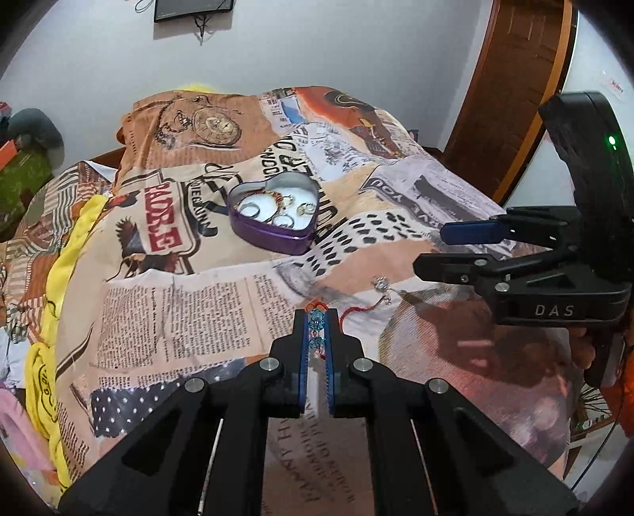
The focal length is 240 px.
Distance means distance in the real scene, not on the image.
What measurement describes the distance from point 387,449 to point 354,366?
3.5cm

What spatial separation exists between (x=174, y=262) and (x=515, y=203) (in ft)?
4.64

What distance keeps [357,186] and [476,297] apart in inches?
7.56

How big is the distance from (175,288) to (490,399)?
0.26 meters

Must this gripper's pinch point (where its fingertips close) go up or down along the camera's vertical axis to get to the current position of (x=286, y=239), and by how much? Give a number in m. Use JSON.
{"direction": "up", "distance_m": 0.050}

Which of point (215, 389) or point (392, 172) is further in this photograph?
point (392, 172)

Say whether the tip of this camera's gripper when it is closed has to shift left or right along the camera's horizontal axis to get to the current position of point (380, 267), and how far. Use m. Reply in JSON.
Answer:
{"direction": "right", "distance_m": 0.050}

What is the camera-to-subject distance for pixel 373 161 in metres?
0.33

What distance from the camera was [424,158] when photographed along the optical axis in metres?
0.44

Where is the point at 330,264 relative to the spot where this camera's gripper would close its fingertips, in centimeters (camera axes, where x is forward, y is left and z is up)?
(7.3, -1.1, 2.7)

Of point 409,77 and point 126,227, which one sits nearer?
point 126,227

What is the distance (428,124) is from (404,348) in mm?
2186

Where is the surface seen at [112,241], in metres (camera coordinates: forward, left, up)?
(0.198, 0.228, 0.015)

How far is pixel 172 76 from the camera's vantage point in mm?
832

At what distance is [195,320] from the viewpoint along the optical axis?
6.73 inches

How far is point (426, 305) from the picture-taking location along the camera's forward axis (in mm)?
166

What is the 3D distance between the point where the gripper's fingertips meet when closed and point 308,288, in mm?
73

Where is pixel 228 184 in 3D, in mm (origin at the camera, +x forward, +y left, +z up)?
(281, 112, 89)

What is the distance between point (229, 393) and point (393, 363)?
10.2 centimetres

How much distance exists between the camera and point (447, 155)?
1868 millimetres

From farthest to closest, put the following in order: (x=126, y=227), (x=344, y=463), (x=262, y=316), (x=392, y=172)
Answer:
(x=392, y=172)
(x=126, y=227)
(x=262, y=316)
(x=344, y=463)

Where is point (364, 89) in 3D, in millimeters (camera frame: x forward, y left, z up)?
(1327, -312, 1108)

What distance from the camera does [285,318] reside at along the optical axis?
19.0cm

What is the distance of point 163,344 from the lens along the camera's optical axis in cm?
15.2

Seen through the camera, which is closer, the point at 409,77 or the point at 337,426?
the point at 337,426

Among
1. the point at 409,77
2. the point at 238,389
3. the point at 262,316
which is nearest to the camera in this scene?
the point at 238,389

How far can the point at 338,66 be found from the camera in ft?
3.77
